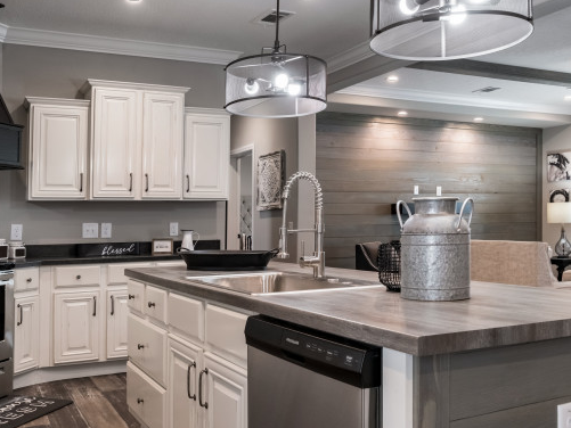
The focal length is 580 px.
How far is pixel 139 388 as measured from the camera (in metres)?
2.95

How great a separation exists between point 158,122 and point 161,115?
0.20 feet

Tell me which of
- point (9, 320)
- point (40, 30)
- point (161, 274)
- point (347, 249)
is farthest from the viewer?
point (347, 249)

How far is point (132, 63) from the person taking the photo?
506 cm

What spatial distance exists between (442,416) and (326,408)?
33 cm

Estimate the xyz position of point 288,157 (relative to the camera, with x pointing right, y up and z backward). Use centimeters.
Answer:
(3, 59, -616)

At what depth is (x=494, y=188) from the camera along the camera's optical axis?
28.9ft

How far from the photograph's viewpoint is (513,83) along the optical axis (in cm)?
693

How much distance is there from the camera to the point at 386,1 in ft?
6.66

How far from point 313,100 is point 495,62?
3814 millimetres

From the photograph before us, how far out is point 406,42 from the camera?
7.59ft

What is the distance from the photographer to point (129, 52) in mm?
5022

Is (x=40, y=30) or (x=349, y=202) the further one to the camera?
(x=349, y=202)

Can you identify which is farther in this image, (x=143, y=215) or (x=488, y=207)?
(x=488, y=207)

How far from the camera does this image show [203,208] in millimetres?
5306

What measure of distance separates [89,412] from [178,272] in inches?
51.0

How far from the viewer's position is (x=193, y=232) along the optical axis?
204 inches

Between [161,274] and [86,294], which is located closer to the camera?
[161,274]

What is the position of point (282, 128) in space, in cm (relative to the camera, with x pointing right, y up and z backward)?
(-4, 94, -638)

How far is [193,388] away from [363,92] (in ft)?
17.7

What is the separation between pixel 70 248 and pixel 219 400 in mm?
3101

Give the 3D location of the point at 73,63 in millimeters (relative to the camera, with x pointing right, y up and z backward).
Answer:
(-1773, 1260, -4832)

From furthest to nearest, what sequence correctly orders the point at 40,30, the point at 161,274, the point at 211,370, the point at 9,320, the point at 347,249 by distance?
the point at 347,249 → the point at 40,30 → the point at 9,320 → the point at 161,274 → the point at 211,370
